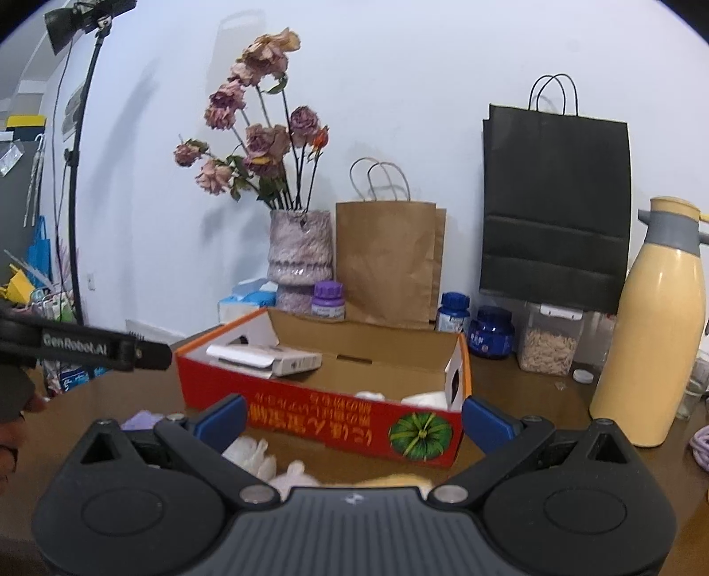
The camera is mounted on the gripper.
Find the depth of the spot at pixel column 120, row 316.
approx. 114cm

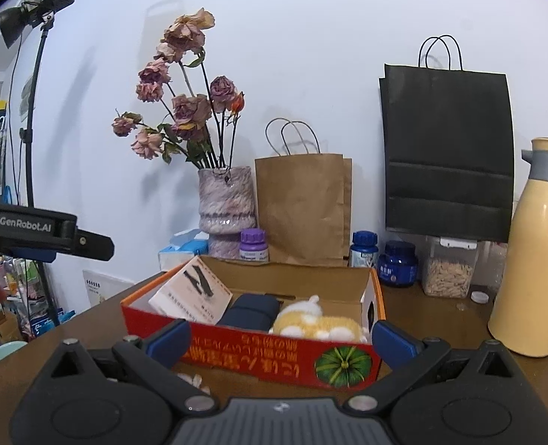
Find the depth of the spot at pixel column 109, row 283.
approx. 101cm

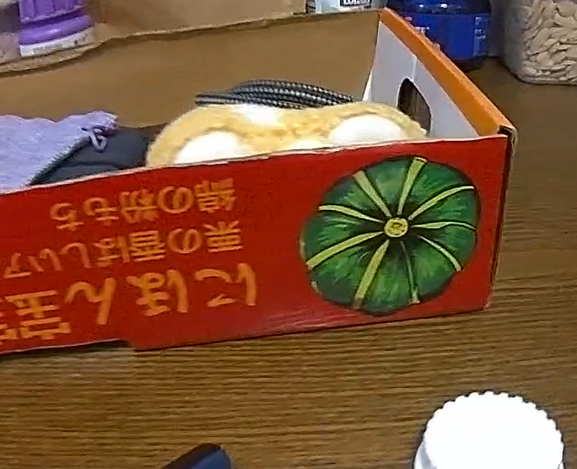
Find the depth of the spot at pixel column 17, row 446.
approx. 18cm

